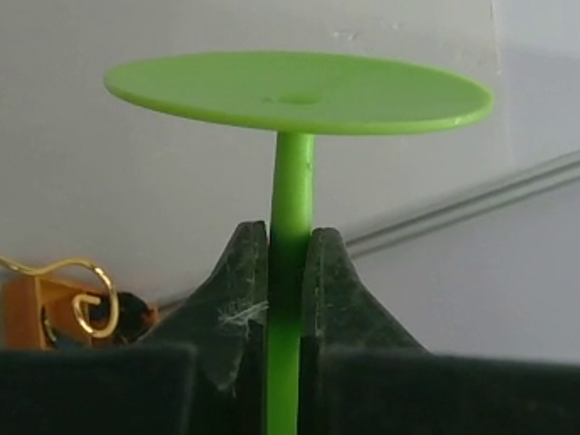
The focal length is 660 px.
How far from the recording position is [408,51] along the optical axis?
0.545m

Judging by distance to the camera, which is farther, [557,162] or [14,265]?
[557,162]

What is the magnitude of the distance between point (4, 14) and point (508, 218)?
67.9 cm

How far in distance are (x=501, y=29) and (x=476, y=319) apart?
0.427 m

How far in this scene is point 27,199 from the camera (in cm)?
61.8

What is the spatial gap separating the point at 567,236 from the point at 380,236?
0.787 feet

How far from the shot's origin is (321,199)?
783mm

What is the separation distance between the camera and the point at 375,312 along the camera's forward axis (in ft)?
0.315

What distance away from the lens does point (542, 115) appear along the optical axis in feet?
2.368

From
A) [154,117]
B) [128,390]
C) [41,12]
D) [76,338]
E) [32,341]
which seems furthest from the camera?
[76,338]

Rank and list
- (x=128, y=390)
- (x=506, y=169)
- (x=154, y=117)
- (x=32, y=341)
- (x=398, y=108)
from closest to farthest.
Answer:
(x=128, y=390)
(x=398, y=108)
(x=154, y=117)
(x=32, y=341)
(x=506, y=169)

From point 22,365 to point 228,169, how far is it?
63.0 centimetres

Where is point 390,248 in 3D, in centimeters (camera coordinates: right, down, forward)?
(13.8, 4.2, 91.6)

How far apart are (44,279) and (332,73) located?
2.197ft

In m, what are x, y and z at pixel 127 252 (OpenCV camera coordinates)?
(-0.192, 0.040, 0.787)

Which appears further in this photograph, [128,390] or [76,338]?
[76,338]

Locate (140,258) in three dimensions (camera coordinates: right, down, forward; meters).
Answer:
(-0.184, 0.050, 0.820)

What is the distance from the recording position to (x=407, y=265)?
90.3 cm

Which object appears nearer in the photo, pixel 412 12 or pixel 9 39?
pixel 9 39

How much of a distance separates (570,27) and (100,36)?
1.326 feet

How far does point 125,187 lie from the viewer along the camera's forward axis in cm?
64.1

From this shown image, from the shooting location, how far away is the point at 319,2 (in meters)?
0.462

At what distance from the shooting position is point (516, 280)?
85.4 centimetres
